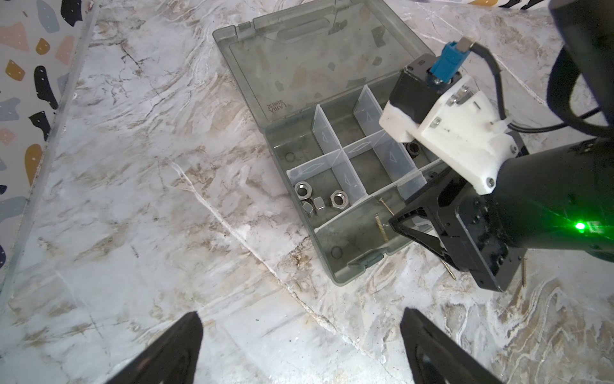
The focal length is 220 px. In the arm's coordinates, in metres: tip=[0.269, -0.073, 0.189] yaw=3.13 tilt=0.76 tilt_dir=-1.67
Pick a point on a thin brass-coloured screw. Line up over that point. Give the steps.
Thin brass-coloured screw: at (378, 220)
Going straight down, the gripper lands at: (288, 290)
Gap right in the picture ≈ 0.125 m
Gap up in the picture ≈ 0.084 m
Picture right, in the arm's axes = (cos(yaw), sin(yaw)) = (cos(3.13), sin(3.13)) = (-1.000, 0.012)
Picture up, in the arm's axes = (-sin(yaw), cos(yaw)) = (-0.012, -1.000)
Move = gap right × picture right + gap up × picture up = 0.125 × (-1.000, 0.012) + 0.084 × (-0.012, -1.000) = (-0.126, -0.083) m
Goal = tip + move = (0.269, -0.073) + (-0.126, -0.083) = (0.143, -0.156) m
Length of the move = √((-0.126)² + (-0.083)²) = 0.151 m
Lined up already (within 0.02 m)? 0.151 ≥ 0.02, so no
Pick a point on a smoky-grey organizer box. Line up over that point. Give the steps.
Smoky-grey organizer box: at (316, 59)
Going straight down, the gripper lands at: (288, 290)
Gap right in the picture ≈ 0.043 m
Gap up in the picture ≈ 0.340 m
Picture right, in the arm's axes = (cos(yaw), sin(yaw)) = (cos(3.13), sin(3.13)) = (-1.000, 0.012)
Picture up, in the arm's axes = (-sin(yaw), cos(yaw)) = (-0.012, -1.000)
Move = gap right × picture right + gap up × picture up = 0.043 × (-1.000, 0.012) + 0.340 × (-0.012, -1.000) = (-0.047, -0.339) m
Goal = tip + move = (0.269, -0.073) + (-0.047, -0.339) = (0.222, -0.412) m
Length of the move = √((-0.047)² + (-0.339)²) = 0.342 m
Lined up already (within 0.02 m)? 0.342 ≥ 0.02, so no
